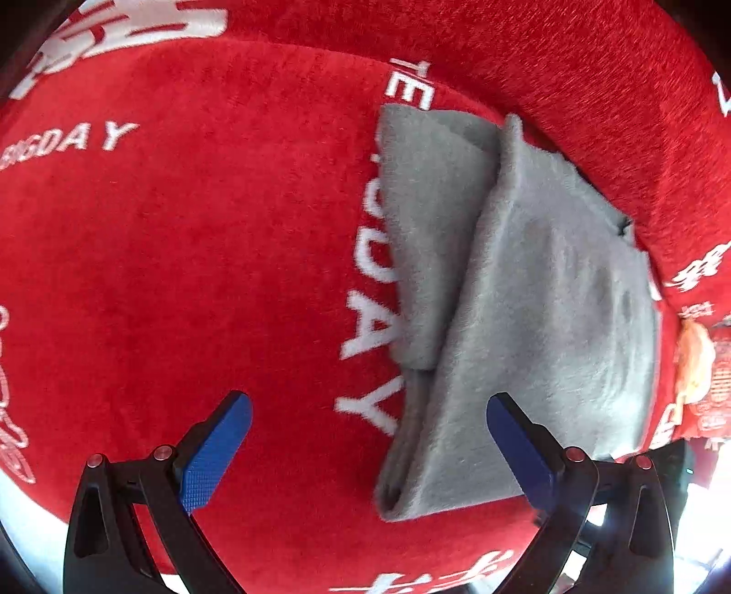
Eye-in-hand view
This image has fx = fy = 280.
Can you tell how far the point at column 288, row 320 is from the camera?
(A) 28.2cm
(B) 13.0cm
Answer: (B)
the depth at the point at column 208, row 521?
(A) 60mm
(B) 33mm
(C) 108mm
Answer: (C)
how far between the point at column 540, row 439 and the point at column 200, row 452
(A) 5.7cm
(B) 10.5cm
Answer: (B)
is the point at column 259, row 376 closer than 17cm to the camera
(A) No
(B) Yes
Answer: (B)
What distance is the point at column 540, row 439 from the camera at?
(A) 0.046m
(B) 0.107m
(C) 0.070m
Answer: (C)
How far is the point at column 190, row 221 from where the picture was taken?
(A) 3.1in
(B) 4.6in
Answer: (B)
